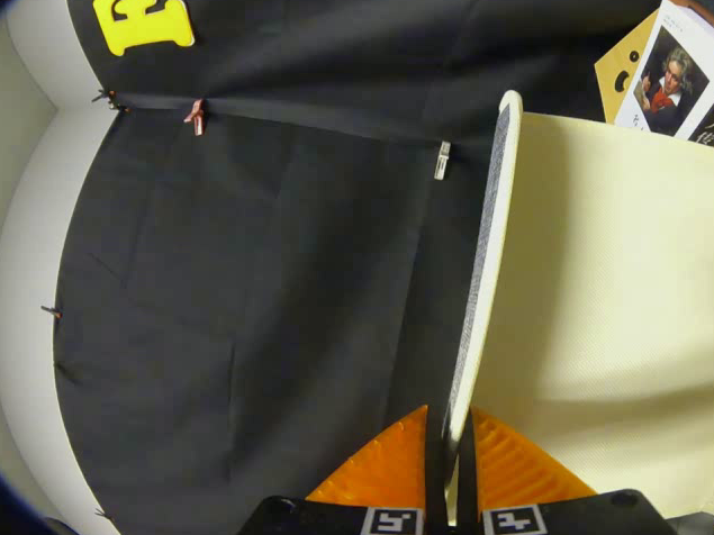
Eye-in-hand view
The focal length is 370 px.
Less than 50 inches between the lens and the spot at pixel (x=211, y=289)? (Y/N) Y
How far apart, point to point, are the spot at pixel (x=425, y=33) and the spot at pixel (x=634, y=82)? Roughly 17 inches
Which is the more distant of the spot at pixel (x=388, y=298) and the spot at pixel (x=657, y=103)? The spot at pixel (x=388, y=298)
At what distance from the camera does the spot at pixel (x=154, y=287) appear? Roughly 33 inches
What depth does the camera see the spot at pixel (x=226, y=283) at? Roughly 32 inches
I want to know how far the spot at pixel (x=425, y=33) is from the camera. Roughly 23 inches
